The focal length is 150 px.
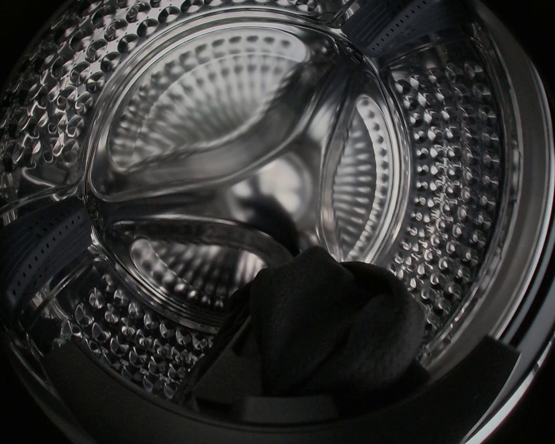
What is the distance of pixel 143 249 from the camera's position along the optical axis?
0.143 meters
